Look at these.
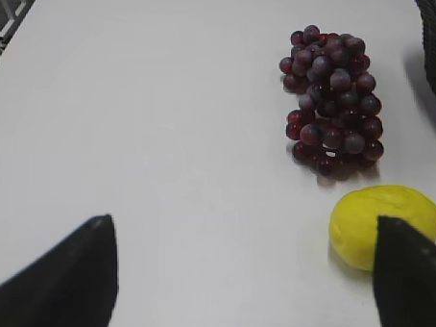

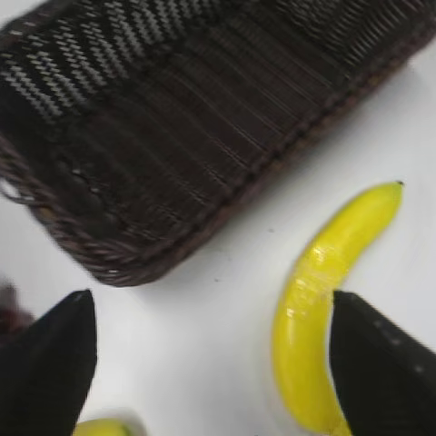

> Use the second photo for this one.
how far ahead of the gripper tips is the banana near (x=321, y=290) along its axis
16.9 cm
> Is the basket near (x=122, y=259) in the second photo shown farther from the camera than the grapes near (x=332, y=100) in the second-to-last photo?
no
